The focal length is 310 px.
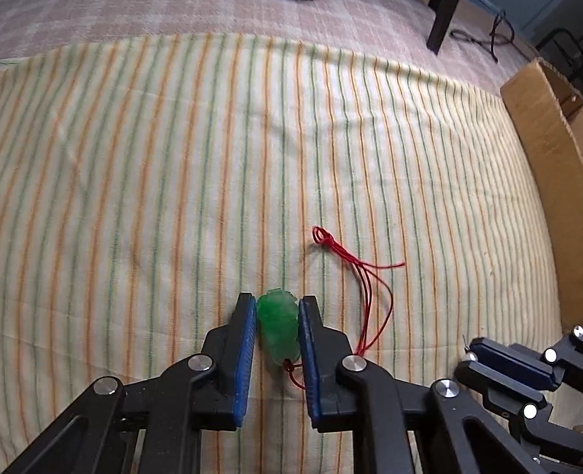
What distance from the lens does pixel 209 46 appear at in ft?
0.503

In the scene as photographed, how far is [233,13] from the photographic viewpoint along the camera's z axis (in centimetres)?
16.9

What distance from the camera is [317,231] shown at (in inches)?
5.60

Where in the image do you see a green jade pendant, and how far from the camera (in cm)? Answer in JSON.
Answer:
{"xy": [276, 326], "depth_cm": 11.9}

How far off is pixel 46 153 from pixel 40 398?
4.50 inches

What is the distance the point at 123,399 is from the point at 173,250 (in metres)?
0.068

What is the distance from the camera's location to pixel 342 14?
20.5 centimetres

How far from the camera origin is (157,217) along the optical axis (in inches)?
4.81

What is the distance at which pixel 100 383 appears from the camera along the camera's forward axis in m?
0.064

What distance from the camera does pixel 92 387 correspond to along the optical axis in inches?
2.43

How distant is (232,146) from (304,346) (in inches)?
3.80

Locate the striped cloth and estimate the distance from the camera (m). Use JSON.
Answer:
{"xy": [73, 210], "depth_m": 0.111}

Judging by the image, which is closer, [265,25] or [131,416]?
[131,416]

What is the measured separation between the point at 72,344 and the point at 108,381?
52 millimetres

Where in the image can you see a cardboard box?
(568, 190)

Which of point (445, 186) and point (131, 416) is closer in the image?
point (131, 416)

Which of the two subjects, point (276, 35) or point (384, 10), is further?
point (384, 10)

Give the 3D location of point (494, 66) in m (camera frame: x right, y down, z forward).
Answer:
(0.250, -0.201, 0.271)

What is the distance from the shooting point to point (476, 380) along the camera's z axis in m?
0.124

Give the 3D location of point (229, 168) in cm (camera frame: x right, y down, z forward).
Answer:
(-2.8, -3.2, 13.8)
